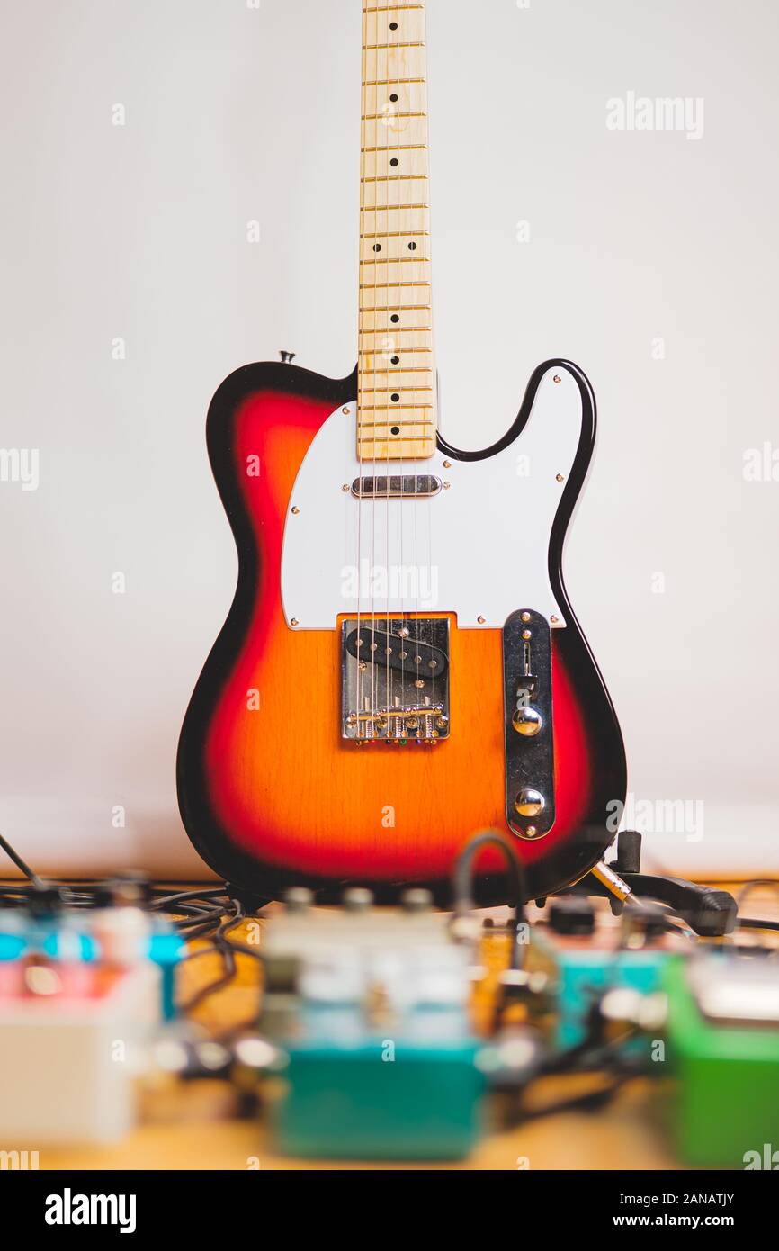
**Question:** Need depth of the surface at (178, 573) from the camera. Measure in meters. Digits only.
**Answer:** 1.054

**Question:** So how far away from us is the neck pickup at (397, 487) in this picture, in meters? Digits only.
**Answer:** 0.845

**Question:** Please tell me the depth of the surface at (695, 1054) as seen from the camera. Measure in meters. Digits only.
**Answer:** 0.447

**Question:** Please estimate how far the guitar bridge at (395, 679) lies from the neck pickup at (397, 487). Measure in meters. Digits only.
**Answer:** 0.142

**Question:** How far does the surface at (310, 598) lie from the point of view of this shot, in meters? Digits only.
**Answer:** 0.829

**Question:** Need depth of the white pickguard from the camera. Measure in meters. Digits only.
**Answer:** 0.835

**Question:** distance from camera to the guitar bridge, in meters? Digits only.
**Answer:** 0.811

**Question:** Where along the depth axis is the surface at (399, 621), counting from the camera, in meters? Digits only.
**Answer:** 0.821

